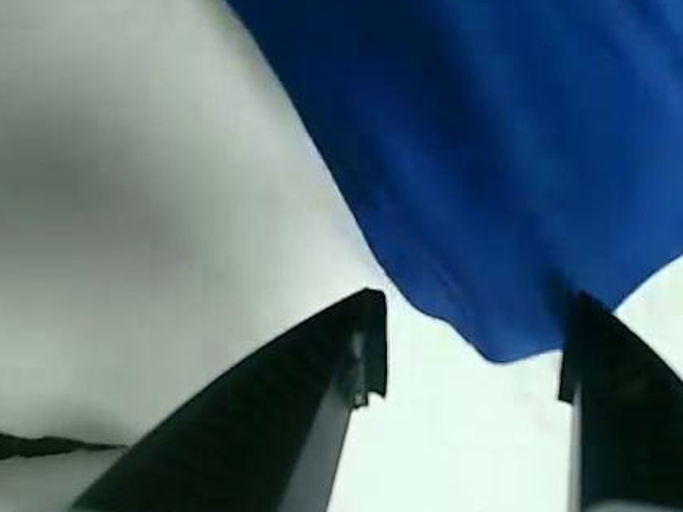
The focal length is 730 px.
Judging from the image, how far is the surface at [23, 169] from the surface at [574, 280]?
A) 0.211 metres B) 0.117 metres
B)
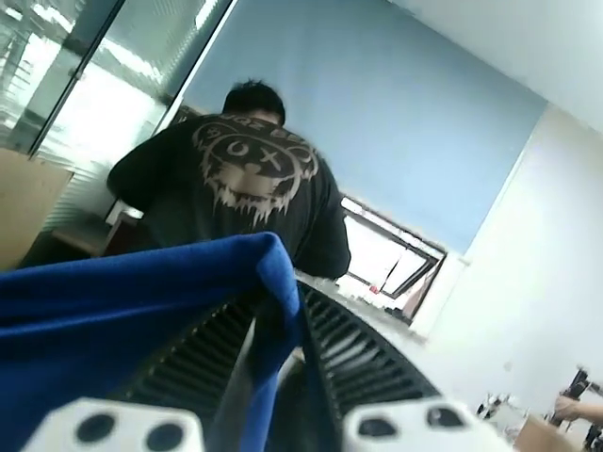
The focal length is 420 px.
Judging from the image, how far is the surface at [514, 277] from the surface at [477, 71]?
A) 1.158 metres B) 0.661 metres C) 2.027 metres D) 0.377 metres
A)
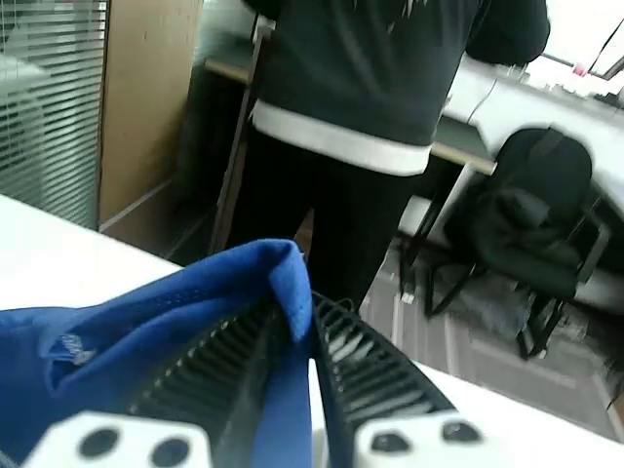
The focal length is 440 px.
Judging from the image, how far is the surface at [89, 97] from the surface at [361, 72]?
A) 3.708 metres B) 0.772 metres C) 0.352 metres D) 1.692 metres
B)
